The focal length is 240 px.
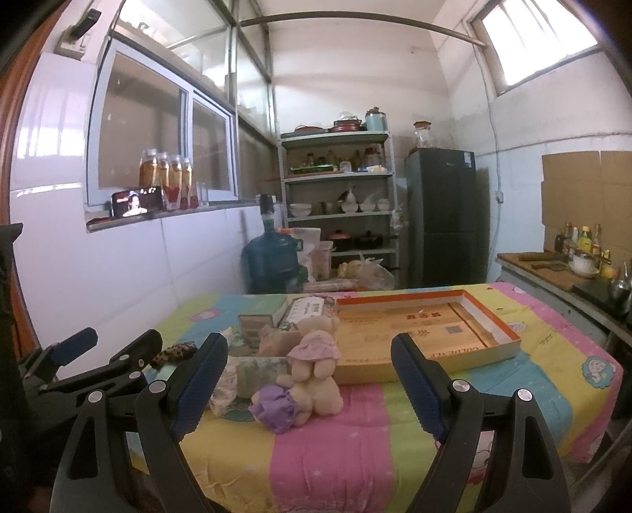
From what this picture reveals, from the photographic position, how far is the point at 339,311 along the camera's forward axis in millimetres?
510

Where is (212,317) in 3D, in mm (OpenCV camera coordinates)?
(-237, 114, 549)

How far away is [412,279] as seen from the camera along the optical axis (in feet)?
7.24

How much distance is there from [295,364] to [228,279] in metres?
0.82

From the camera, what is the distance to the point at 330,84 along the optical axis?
205.2 cm

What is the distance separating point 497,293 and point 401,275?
6.323 feet

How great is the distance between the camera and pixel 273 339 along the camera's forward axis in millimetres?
324

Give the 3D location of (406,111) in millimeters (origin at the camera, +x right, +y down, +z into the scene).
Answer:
(1011, -1682, 2044)

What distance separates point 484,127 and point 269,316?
243.4 centimetres

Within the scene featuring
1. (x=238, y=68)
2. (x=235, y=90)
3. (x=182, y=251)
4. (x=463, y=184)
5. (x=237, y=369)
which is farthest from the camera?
(x=463, y=184)

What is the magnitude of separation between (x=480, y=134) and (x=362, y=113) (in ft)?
4.00

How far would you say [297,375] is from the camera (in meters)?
0.26

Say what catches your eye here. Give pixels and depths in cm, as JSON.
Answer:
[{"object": "table", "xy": [327, 465], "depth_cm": 18.2}, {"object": "plush bear", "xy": [316, 355], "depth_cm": 26.9}]

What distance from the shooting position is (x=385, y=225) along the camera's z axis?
228.0 centimetres

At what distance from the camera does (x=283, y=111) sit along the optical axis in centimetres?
219.1

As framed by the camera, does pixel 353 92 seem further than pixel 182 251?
Yes

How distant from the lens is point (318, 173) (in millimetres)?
2022

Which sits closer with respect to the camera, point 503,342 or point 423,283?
point 503,342
